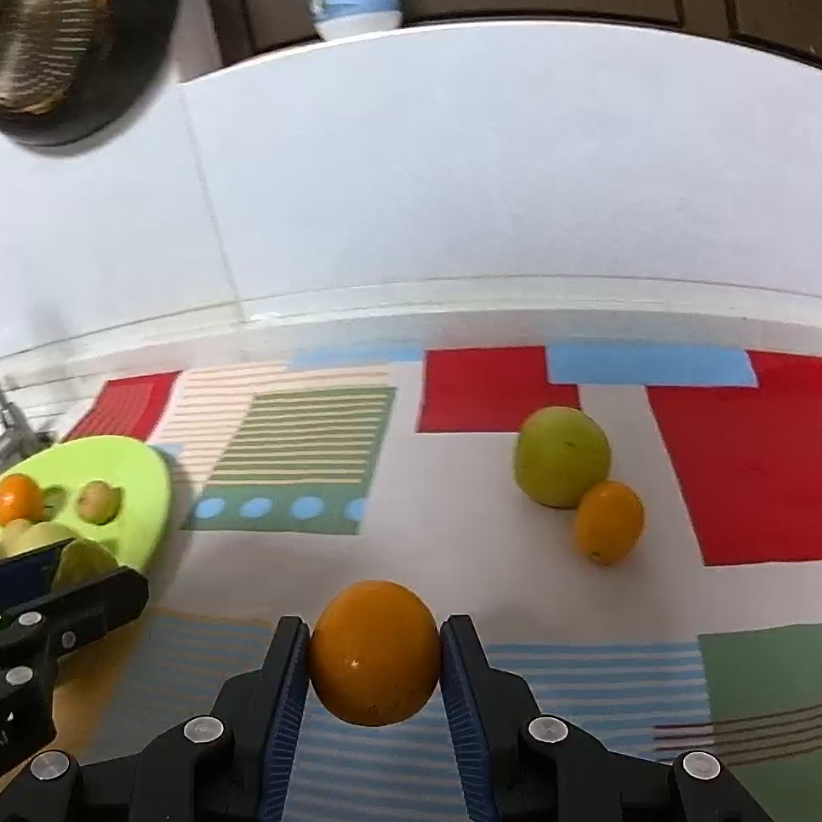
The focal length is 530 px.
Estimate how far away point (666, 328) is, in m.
0.324
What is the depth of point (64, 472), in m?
0.342
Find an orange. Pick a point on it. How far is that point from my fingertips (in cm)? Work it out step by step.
Where the fingertips would meet: pixel (377, 634), depth ≈ 12.9 cm
Orange: pixel (377, 653), depth ≈ 10.6 cm
Ahead = object depth - fingertip depth = 10.6 - 12.9 = -2.3 cm
Right of the fingertips ≈ 0.0 cm
Down from the fingertips ≈ -0.2 cm
Distance = √(ahead² + right² + down²) = √((-2.3)² + 0.0² + (-0.2)²) = 2.3 cm
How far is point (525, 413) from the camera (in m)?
0.321
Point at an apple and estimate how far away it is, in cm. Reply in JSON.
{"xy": [562, 455], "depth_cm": 23.0}
